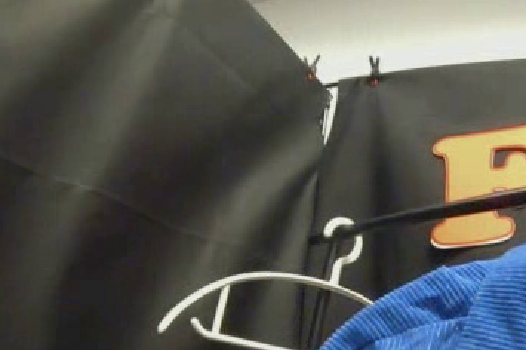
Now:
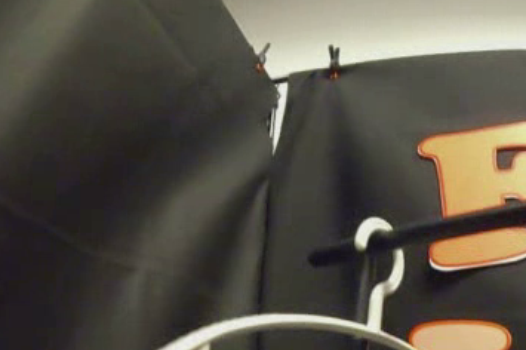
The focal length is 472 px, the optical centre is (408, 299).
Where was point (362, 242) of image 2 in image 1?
[328, 232]
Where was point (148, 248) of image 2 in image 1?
[218, 226]
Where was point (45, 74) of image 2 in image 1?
[136, 110]
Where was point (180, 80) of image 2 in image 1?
[240, 100]
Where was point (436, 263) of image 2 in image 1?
[436, 241]
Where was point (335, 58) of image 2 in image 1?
[375, 67]
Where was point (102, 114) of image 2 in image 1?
[181, 134]
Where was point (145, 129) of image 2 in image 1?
[215, 141]
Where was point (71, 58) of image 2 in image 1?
[154, 96]
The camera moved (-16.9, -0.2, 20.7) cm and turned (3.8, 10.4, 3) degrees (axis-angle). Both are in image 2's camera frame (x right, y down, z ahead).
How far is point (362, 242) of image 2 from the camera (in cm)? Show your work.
In image 1: (328, 232)
Lens distortion: too large to triangulate
Estimated depth ~ 33.6 cm
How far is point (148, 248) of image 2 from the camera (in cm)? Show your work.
In image 1: (218, 226)
Lens distortion: too large to triangulate
Estimated depth ~ 57.3 cm
